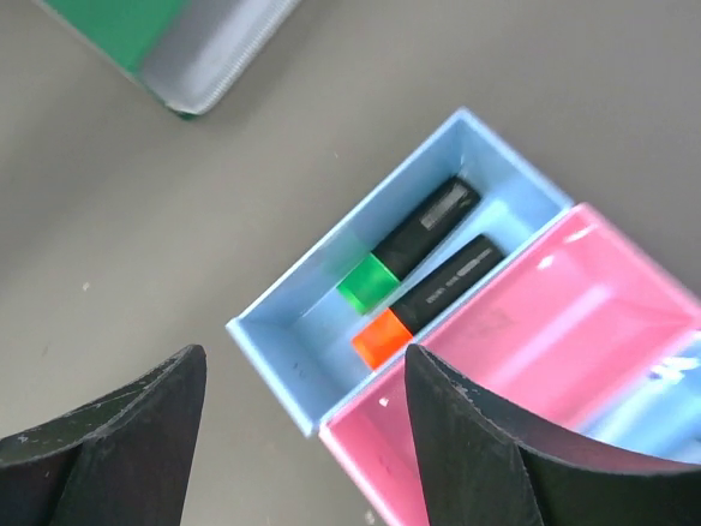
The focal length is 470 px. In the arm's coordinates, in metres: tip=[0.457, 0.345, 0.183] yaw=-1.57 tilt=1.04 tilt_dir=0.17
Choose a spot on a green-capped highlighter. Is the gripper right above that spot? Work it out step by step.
Green-capped highlighter: at (406, 247)
Going straight down, the gripper lands at: (371, 359)
Offset right in the picture ≈ 0.022 m
Offset up in the picture ≈ 0.069 m
Picture right, in the arm's axes = (cos(yaw), sin(yaw)) = (cos(-1.57), sin(-1.57)) = (0.001, -1.000)
Picture up, in the arm's axes = (-sin(yaw), cos(yaw)) = (1.000, 0.001)
Move = offset right × picture right + offset up × picture up = 0.022 × (0.001, -1.000) + 0.069 × (1.000, 0.001) = (0.069, -0.022) m
Goal = tip + move = (0.457, 0.345) + (0.069, -0.022) = (0.526, 0.323) m
Distance to move = √(0.069² + (-0.022)²) = 0.072 m
Lined up (within 0.02 m)? 0.072 ≥ 0.02, so no
